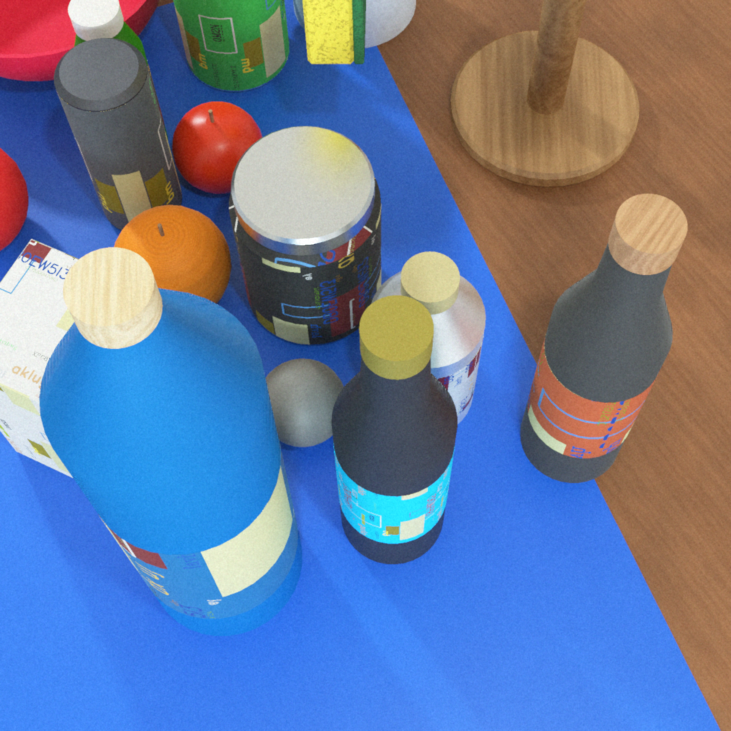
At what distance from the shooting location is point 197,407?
41.0 cm

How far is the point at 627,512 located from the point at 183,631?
264 millimetres

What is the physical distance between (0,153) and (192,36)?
0.498 feet

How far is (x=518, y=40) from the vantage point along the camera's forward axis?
0.802m

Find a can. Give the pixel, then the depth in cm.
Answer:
(118, 127), 64.8 cm

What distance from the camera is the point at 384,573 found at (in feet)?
2.120

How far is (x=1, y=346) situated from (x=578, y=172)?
39.0 centimetres

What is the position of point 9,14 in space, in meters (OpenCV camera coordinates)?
(-0.261, -0.258, 0.832)

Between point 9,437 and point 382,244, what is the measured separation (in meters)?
0.264

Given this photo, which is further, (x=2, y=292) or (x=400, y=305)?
(x=2, y=292)

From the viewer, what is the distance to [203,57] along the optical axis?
77.3 centimetres

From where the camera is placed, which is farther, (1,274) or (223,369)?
(1,274)

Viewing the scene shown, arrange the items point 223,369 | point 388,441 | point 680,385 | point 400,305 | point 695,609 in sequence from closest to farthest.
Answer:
point 223,369 → point 400,305 → point 388,441 → point 695,609 → point 680,385

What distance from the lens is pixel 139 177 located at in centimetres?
69.4

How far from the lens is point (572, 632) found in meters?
0.630

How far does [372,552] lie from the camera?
25.01 inches

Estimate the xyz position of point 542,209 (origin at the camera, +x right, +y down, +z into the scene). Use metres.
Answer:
(0.118, -0.104, 0.755)

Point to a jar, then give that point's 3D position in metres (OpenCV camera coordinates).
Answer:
(307, 232), at (-0.031, -0.071, 0.609)

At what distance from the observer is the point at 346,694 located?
617mm
